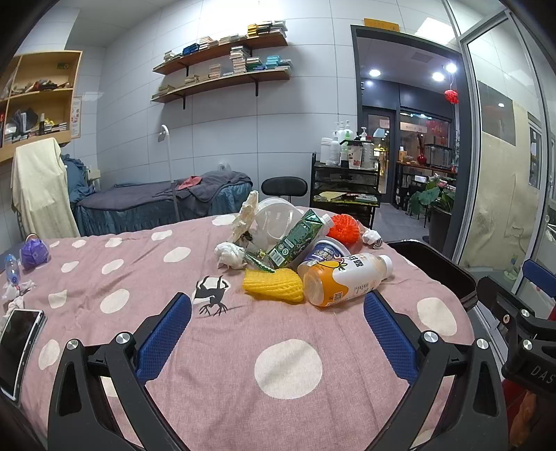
The green carton at <295, 238> appears at a camera distance of 38.6 centimetres.
The orange-and-white bottle at <342, 279> and the point at <162, 360> sit about 22.6 centimetres from each other.
Of the orange-and-white bottle at <342, 279> and the point at <352, 76>, the one with the larger depth is the point at <352, 76>.
The vector from the green carton at <295, 238> to the point at <234, 236> has a length of 11.7 centimetres.
As the crow flies, the point at <358, 394> to the point at <144, 189> is 173.5 centimetres.
The distance from the camera to the point at <234, 140> is 153.7 centimetres.
Measured from the camera, the point at <286, 167> is 152.7 centimetres away.
For the point at <144, 189> versus the point at <234, 236>, the deeper object is the point at <144, 189>.
